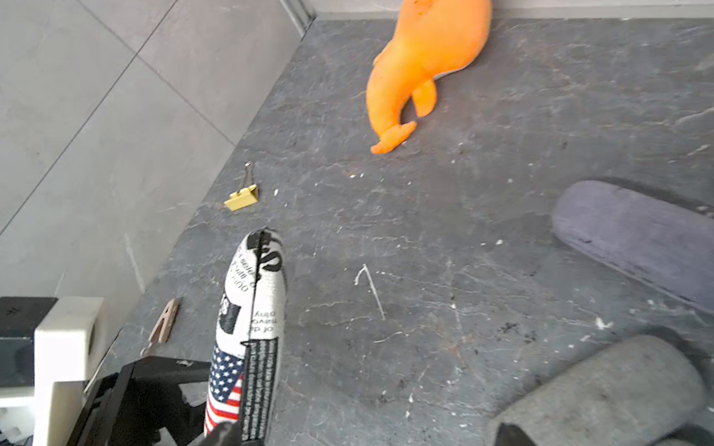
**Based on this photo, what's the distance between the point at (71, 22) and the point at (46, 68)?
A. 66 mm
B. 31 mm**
A. 66 mm

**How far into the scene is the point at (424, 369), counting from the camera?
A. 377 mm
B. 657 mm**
A. 377 mm

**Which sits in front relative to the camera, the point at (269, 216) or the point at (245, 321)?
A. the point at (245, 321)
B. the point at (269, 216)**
A. the point at (245, 321)

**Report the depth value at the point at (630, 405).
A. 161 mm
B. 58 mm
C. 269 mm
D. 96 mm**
C. 269 mm

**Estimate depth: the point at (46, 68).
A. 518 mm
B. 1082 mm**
A. 518 mm

